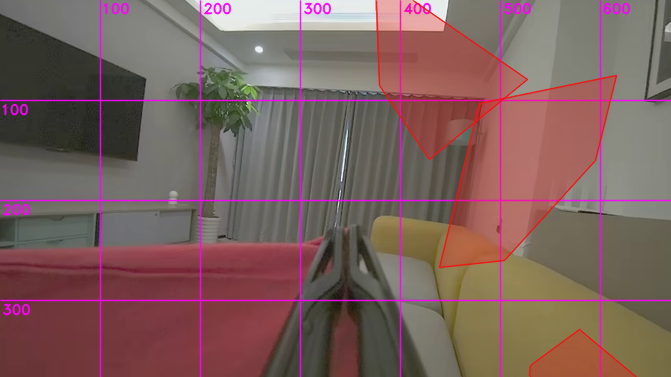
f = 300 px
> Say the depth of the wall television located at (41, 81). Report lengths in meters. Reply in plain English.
The photo places the wall television located at (41, 81) at a depth of 1.93 m.
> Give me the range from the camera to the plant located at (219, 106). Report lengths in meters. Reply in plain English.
The distance between the camera and the plant located at (219, 106) comes out to 3.19 m.
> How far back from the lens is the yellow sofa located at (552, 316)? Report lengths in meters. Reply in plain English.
The distance from the camera to the yellow sofa located at (552, 316) is 0.59 m.
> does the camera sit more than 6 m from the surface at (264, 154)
No
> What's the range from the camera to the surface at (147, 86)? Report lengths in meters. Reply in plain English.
From where the picture was taken, the surface at (147, 86) is about 2.78 m away.
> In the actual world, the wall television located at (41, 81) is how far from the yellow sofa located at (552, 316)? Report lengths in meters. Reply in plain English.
The yellow sofa located at (552, 316) lies at a distance from the wall television located at (41, 81) of about 2.82 m.
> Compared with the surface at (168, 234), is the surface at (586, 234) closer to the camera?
Yes
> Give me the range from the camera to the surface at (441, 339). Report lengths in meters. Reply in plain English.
From the viewpoint of this photo, the surface at (441, 339) is 1.07 m away.
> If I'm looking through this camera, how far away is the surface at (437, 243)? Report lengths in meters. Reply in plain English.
The surface at (437, 243) has a depth from the camera of 2.50 m.
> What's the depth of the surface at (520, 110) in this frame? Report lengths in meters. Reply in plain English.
The range from the camera to the surface at (520, 110) is 1.94 m.
